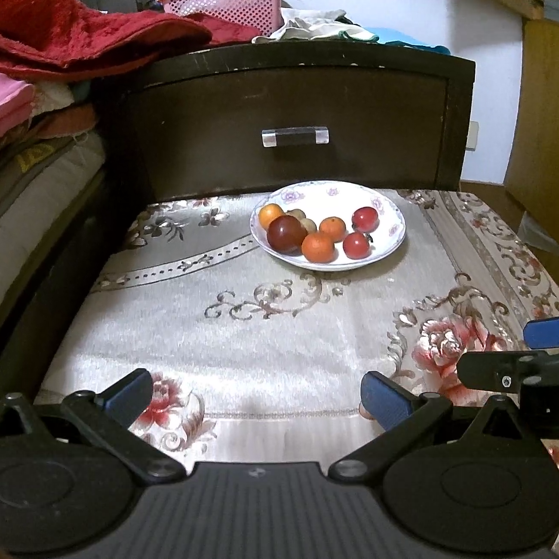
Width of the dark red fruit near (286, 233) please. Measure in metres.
0.039
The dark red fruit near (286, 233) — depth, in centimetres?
32.4
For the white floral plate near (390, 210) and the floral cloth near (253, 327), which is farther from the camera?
white floral plate
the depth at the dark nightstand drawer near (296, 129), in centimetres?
38.5
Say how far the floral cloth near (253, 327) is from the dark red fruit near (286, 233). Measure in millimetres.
104
